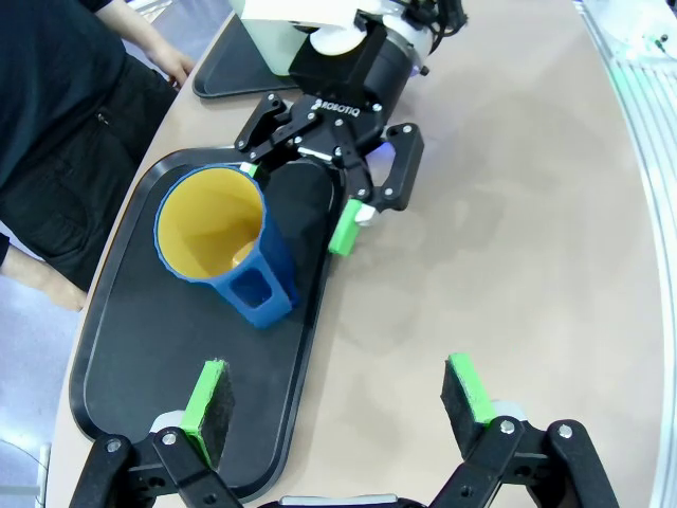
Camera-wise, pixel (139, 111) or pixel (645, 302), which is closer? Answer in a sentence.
Between pixel (139, 111) and pixel (645, 302), the one that comes first in depth is pixel (645, 302).
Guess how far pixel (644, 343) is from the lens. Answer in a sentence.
In camera coordinates, pixel (644, 343) has a depth of 24 cm.
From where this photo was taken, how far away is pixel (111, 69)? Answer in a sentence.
The camera is separated from pixel (111, 69) by 44 cm.
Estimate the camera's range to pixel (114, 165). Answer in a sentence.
The estimated depth of pixel (114, 165) from the camera is 47 cm.
